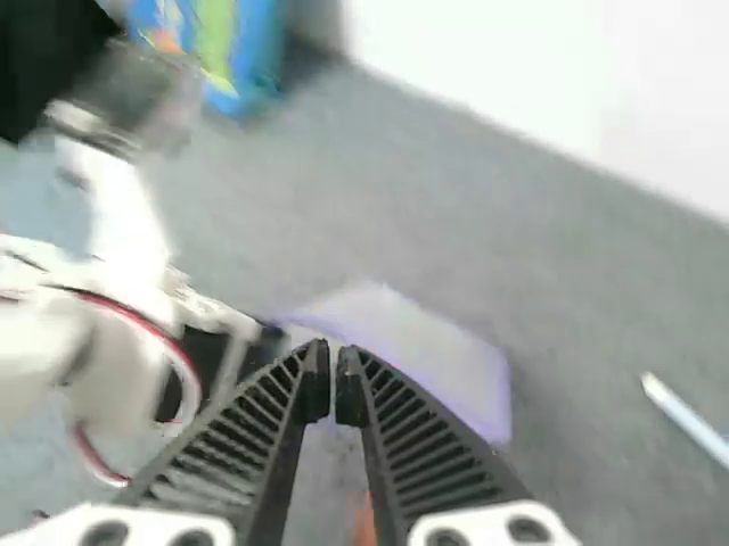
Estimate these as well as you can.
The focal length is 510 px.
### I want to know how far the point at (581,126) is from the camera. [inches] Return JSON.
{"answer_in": 19.5}

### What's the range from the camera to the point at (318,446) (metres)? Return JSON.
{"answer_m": 0.379}

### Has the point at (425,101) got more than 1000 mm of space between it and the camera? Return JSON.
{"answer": false}

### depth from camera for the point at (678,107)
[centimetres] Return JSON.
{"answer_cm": 42.6}

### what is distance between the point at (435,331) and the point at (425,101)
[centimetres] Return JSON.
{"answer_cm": 29.3}

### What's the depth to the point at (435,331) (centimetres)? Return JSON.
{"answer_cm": 42.4}

